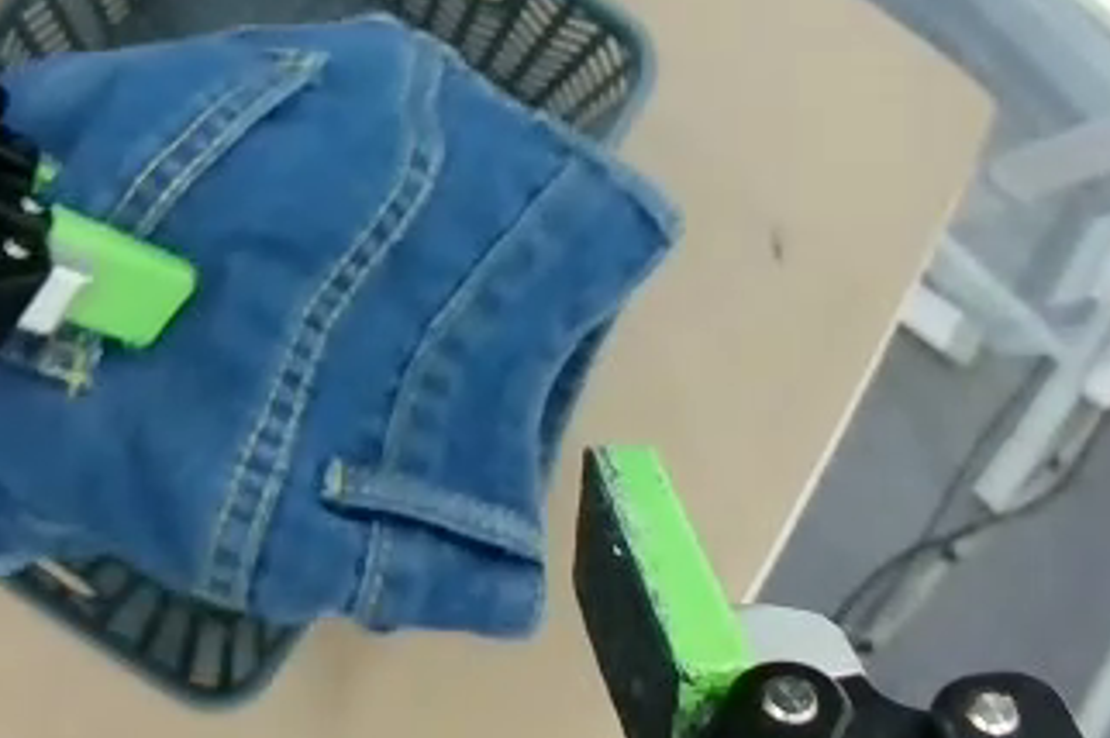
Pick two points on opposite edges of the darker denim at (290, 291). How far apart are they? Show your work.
Physical span ≈ 14.7 cm
Endpoints: (248, 611), (326, 26)
Apparent span = √((326 - 248)² + (611 - 26)²) = 590 px
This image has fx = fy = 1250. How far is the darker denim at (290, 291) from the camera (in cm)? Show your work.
Depth = focal length × physical span / apparent span = 1250 × 14.7 / 590 = 31.1 cm
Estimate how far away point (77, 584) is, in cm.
44.3
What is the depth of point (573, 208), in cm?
33.4
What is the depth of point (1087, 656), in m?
1.499
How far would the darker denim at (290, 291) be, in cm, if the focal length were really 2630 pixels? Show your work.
Depth = focal length × physical span / apparent span = 2630 × 14.7 / 590 = 65.5 cm
